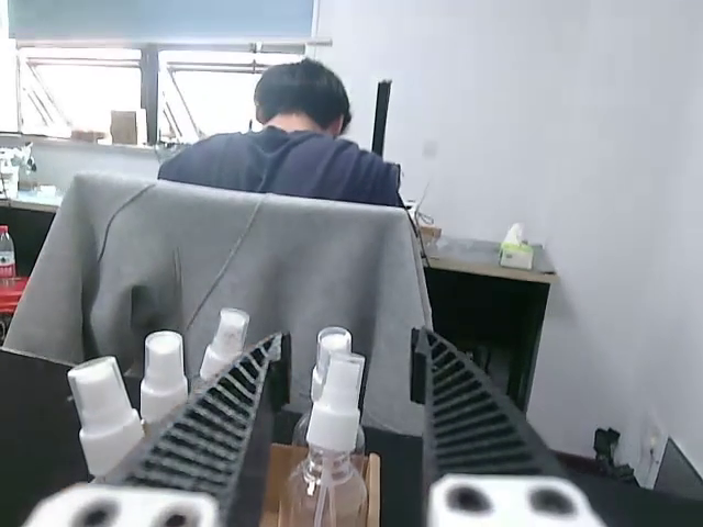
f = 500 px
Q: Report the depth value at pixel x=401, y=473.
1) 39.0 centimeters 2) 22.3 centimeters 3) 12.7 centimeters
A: 1
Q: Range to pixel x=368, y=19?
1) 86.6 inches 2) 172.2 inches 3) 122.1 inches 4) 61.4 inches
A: 1
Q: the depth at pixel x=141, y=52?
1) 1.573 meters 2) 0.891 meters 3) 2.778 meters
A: 3
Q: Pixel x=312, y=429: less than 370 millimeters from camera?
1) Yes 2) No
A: 1
